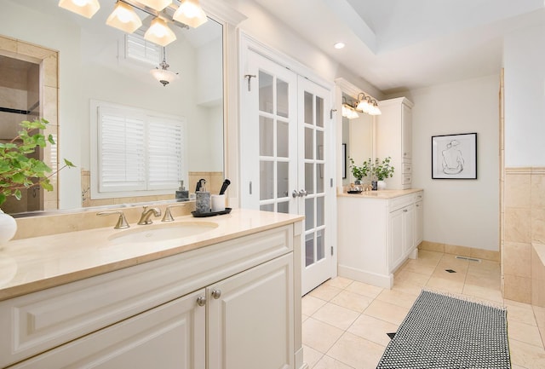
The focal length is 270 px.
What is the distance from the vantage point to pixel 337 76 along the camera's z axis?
3.04 meters

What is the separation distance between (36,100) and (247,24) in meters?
1.41

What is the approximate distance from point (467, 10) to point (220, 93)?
2.33 metres

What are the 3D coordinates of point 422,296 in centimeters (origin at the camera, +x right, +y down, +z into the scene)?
(140, 104, 251)

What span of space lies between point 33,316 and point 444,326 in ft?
7.91

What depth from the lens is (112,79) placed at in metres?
1.34

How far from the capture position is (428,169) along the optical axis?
3986 mm

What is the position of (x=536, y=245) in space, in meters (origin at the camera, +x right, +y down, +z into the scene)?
(2.20, 0.51, 2.25)

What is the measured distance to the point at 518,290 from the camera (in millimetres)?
2416

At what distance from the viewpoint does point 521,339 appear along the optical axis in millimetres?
1867

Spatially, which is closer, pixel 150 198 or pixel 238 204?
pixel 150 198

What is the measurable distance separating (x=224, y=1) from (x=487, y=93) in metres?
3.59

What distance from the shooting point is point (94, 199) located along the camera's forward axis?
1.28 meters

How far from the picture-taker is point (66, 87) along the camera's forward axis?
118cm

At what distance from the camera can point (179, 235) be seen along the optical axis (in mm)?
1421

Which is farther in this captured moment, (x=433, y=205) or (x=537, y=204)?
(x=433, y=205)

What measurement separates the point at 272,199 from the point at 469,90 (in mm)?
3307

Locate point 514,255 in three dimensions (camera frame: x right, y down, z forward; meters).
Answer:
(2.17, 0.63, 2.42)

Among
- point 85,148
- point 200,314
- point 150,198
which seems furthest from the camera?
point 150,198

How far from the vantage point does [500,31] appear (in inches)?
95.4

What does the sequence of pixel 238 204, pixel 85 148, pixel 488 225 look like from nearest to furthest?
pixel 85 148
pixel 238 204
pixel 488 225

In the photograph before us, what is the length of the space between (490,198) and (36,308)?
452 cm

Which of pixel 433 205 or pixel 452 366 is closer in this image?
pixel 452 366
